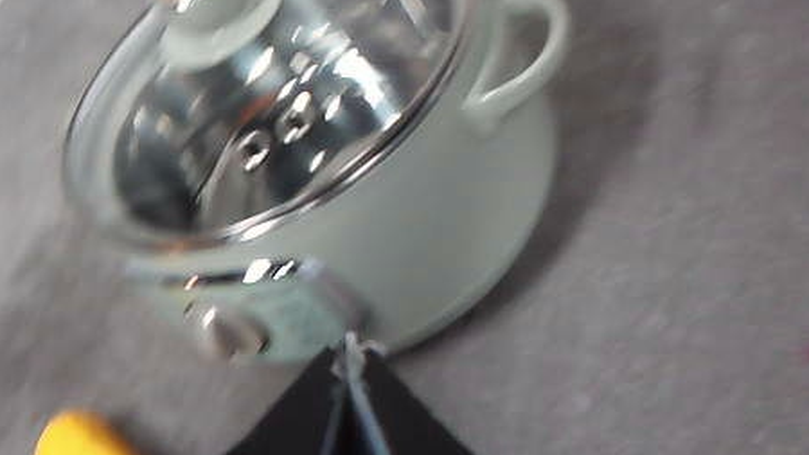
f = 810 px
Prompt: Looking at the gripper, is the lid at <288, 53> off to its left or its right?
Response: To reach the lid at <288, 53>, the hand has to go left.

Prompt: State the distance between the gripper fingertips and the pot at <311, 148>. (Unit: inches)
Response: The separation between the fingertips and the pot at <311, 148> measures 14.5 inches.

Prompt: gripper pushed 36 inches where it points... still short of the lid at <288, 53>? Yes or no?
Response: No

